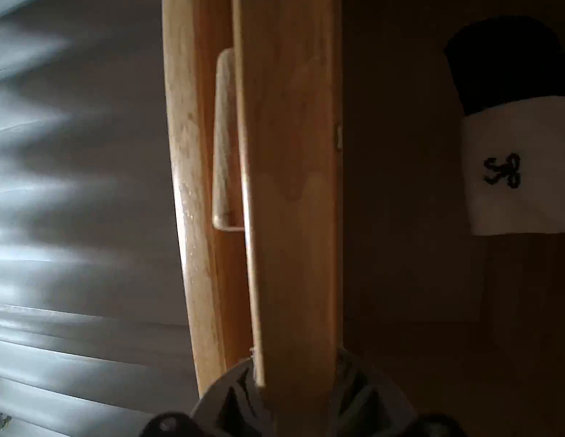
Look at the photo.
Estimate the distance that separates the white sock seen at 548,170 and the black sock seen at 523,65. No need to be exact. 61 millimetres
Of the spot at pixel 119,333 and the white sock seen at 548,170, which is a longer way from the camera? the spot at pixel 119,333
At what distance from the camera does the black sock seen at 523,65 appear? No need to be exact. 173 millimetres
What's the distance to the spot at pixel 37,59 from the camera position? No need to be exact. 1105 millimetres
